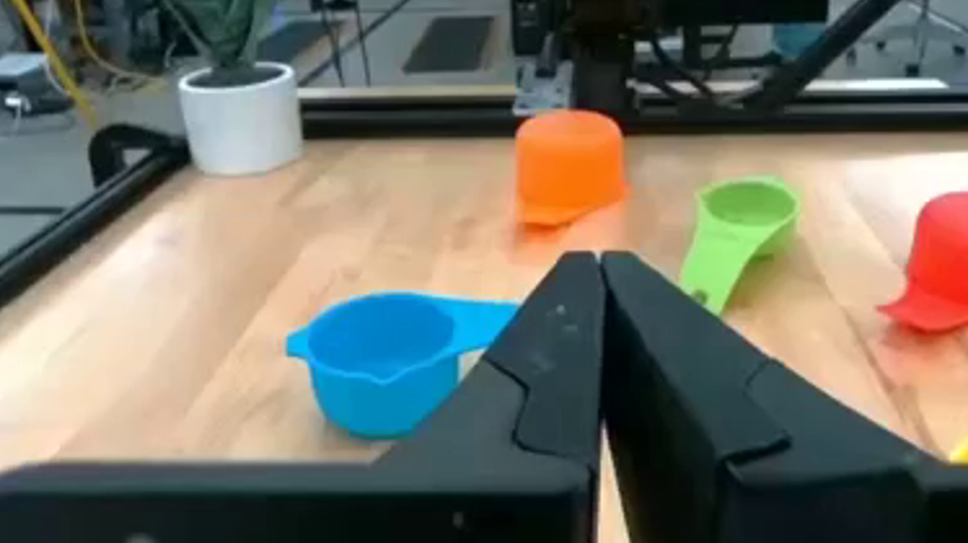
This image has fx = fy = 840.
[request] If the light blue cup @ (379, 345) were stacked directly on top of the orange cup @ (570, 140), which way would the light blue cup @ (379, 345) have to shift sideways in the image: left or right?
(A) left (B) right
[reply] B
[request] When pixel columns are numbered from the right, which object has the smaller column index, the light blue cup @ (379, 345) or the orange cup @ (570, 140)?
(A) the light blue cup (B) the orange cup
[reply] B
